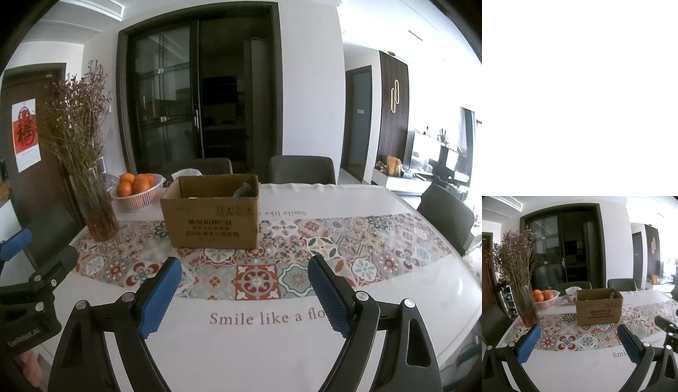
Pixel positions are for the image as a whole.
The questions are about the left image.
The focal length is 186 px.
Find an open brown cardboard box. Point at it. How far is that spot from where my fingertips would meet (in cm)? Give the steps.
Where the fingertips would meet: at (245, 258), depth ≈ 12.9 cm
Open brown cardboard box: at (212, 221), depth ≈ 43.1 cm
Ahead = object depth - fingertip depth = 43.1 - 12.9 = 30.2 cm
Right of the fingertips ≈ -7.4 cm
Down from the fingertips ≈ -0.3 cm
Distance = sqrt(ahead^2 + right^2 + down^2) = sqrt(30.2^2 + (-7.4)^2 + (-0.3)^2) = 31.1 cm
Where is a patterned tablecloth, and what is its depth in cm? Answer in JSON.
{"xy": [331, 244], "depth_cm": 47.1}
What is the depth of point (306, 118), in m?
1.416
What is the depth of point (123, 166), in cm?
163.1
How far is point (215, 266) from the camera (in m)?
0.425
